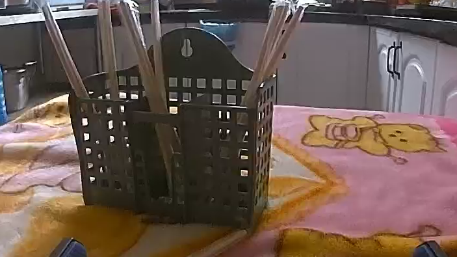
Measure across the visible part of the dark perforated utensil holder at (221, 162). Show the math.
Physical size ≈ 17.9 cm
Opposite edges: (163, 218), (177, 29)
Size in the image = √((177 − 163)² + (218 − 29)²) = 190 px
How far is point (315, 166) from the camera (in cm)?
46.5
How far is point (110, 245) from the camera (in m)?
0.303
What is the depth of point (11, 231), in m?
0.310
